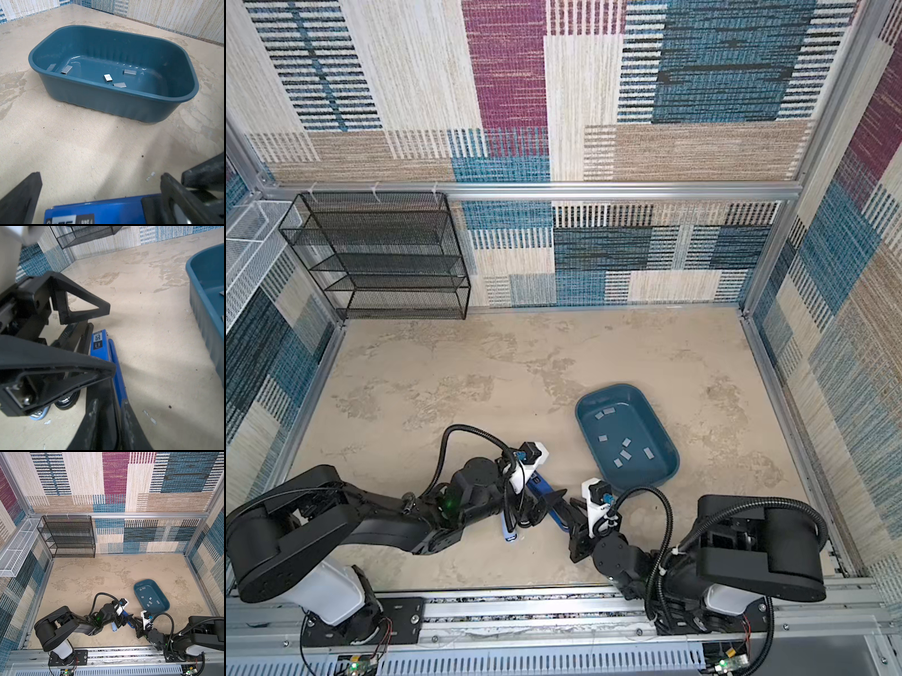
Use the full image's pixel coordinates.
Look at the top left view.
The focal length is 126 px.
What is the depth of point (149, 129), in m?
0.20
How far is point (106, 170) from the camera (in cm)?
15.7
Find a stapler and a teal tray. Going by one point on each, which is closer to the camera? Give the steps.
Stapler: pixel (98, 211), depth ≈ 10.1 cm
Teal tray: pixel (112, 105), depth ≈ 18.4 cm
Comparison: 10.1 < 18.4
Closer: stapler
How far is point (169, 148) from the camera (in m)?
0.18
